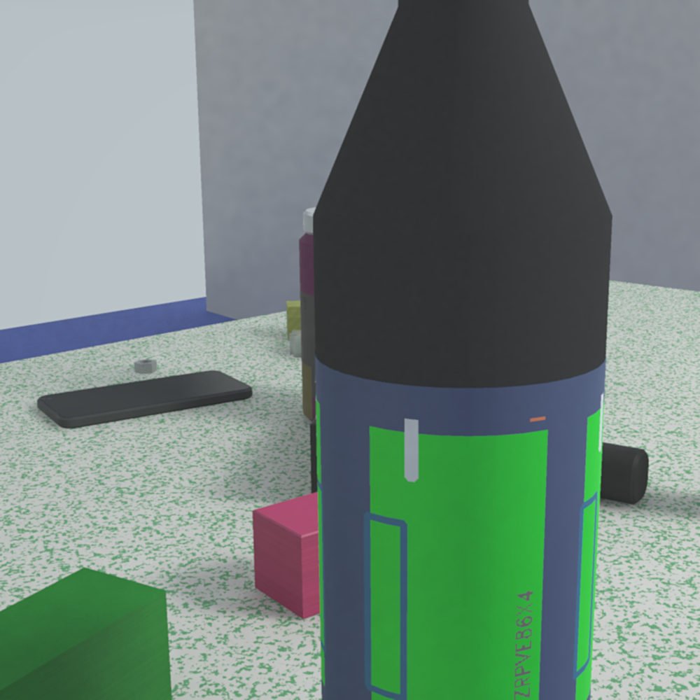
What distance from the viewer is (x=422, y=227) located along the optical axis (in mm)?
231

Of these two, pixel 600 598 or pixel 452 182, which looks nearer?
pixel 452 182

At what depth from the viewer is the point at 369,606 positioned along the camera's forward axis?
259mm

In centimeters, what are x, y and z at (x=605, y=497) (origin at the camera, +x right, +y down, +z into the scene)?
(14.0, 8.1, 56.9)

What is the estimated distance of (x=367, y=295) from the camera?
241 mm

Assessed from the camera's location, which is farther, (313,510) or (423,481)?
(313,510)

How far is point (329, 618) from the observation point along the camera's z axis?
27.6cm

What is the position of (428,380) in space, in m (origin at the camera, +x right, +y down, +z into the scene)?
(0.018, 0.007, 0.238)

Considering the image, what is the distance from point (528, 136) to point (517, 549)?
9.7cm

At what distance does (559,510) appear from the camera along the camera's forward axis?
0.251 meters

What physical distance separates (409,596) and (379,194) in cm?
9.7

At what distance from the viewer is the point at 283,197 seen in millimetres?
5028

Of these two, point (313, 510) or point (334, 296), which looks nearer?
point (334, 296)

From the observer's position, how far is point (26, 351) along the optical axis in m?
4.873

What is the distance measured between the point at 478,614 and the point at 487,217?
0.096 meters

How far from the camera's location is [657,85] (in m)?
3.240

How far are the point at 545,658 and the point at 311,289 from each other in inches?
17.67

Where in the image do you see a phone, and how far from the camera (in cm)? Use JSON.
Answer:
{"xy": [142, 398], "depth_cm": 75.6}
